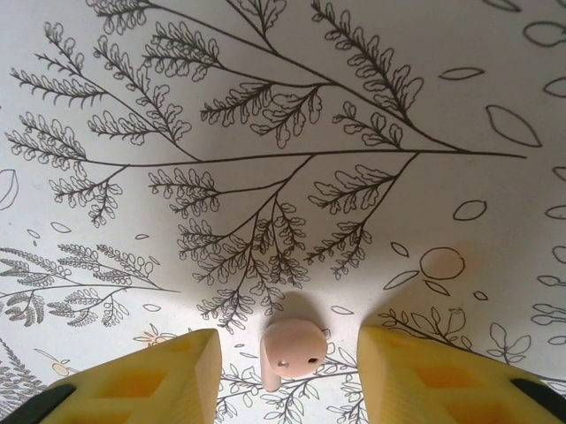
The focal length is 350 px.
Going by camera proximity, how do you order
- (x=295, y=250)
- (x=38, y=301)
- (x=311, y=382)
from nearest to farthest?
1. (x=295, y=250)
2. (x=311, y=382)
3. (x=38, y=301)

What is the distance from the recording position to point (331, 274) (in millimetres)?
84

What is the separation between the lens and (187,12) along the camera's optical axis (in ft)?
0.216

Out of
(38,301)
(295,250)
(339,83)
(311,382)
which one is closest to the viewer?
(339,83)

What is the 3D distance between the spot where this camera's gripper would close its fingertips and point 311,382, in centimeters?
2.2

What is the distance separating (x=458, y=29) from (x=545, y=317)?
0.063 meters

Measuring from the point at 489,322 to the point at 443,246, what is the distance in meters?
0.023

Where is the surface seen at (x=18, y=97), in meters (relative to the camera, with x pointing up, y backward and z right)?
(0.029, -0.086, -0.068)

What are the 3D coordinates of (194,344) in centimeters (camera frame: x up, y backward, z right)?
(-3.1, -8.0, -2.1)

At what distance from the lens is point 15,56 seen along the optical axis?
0.081m

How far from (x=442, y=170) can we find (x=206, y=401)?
71 mm

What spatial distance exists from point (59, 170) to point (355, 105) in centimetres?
8.1

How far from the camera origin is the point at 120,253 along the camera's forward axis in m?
0.102

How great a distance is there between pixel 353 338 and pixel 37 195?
10.0 centimetres

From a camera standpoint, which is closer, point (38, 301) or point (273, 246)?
point (273, 246)

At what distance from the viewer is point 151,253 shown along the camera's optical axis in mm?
99

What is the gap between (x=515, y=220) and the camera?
0.067 metres

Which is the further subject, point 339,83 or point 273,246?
point 273,246

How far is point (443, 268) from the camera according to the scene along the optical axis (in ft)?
0.248

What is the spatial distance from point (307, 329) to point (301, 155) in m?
0.047

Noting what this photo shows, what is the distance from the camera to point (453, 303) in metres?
0.079

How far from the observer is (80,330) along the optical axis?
0.421ft

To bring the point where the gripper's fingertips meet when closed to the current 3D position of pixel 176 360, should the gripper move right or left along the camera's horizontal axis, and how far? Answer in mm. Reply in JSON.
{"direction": "left", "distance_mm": 24}

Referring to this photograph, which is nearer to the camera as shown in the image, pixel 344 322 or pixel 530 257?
pixel 530 257

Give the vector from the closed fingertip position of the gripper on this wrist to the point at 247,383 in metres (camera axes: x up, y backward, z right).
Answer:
(-0.022, -0.021, -0.014)

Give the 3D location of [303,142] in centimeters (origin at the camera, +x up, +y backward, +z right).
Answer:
(1.4, -7.1, 0.4)

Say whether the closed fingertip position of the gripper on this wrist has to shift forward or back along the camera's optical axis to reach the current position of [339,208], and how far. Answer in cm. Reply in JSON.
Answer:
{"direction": "back", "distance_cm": 1.7}
